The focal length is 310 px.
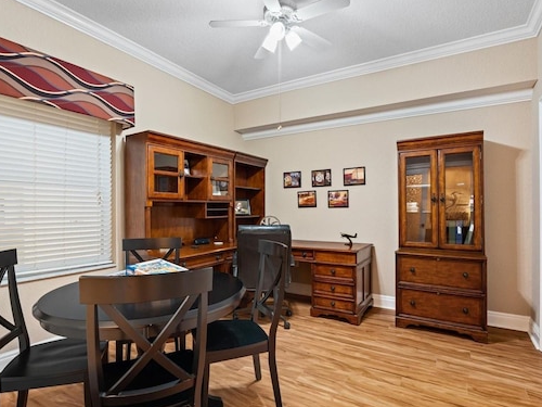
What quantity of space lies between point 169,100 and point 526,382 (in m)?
4.16

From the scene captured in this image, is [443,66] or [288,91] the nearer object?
[443,66]

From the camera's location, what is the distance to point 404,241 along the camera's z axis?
11.0ft

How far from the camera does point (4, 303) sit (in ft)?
7.62

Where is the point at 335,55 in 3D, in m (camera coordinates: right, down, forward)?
(0.70, -1.61, 3.46)

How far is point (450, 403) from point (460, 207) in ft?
6.07

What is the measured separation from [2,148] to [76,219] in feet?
2.58

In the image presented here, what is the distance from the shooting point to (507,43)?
10.0ft

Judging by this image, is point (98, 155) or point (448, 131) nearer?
point (98, 155)

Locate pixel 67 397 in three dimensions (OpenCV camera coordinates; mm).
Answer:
(-1359, 1297, 2032)

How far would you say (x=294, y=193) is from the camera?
4.52 meters

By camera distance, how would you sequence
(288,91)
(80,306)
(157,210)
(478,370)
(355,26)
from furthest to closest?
1. (288,91)
2. (157,210)
3. (355,26)
4. (478,370)
5. (80,306)

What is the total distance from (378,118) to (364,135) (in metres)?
0.25

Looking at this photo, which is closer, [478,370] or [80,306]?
[80,306]

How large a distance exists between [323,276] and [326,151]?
172 cm

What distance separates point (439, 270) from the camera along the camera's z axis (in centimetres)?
308

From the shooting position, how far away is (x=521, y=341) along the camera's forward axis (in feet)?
9.55

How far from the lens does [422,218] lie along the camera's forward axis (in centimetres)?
332

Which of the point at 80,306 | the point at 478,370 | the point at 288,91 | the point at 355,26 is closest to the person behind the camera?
the point at 80,306

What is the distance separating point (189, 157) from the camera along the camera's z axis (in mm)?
3677

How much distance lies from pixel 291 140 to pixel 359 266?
208 cm

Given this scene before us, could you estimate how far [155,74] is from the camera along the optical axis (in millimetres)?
3503

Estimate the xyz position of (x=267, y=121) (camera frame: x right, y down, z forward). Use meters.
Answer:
(-0.06, -1.16, 4.42)
